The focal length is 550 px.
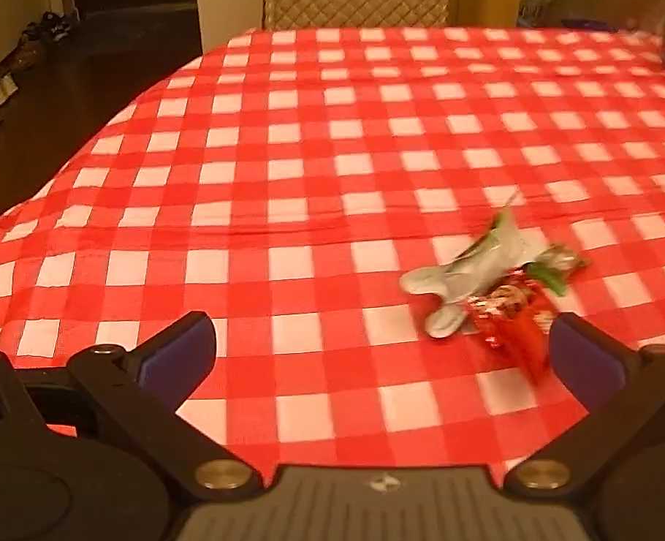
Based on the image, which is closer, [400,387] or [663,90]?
[400,387]

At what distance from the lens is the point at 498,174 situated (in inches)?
16.55

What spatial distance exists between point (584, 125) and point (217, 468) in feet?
1.670

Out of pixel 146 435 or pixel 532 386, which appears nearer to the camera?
pixel 146 435

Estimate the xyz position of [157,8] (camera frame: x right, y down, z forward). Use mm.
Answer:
(-1028, -1439, 2725)

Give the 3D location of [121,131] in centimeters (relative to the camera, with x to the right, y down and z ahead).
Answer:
(-20.0, -12.3, 47.3)

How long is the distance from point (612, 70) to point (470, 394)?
19.25 inches

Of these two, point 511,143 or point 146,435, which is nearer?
point 146,435

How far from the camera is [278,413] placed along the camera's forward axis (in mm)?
281

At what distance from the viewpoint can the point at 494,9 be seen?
1112 millimetres

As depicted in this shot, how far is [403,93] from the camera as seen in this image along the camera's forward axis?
1.677 ft

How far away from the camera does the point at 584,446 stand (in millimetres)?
67

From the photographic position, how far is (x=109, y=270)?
0.346 m

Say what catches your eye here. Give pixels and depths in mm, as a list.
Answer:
- checkered desk (325, 162): 435 mm
- silver wrapper (471, 268): 321 mm
- red packet (511, 319): 287 mm

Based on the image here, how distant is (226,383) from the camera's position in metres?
0.293

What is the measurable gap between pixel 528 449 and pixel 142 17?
3084 millimetres

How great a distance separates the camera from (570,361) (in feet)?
0.389

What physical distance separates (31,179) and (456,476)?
1.972 meters
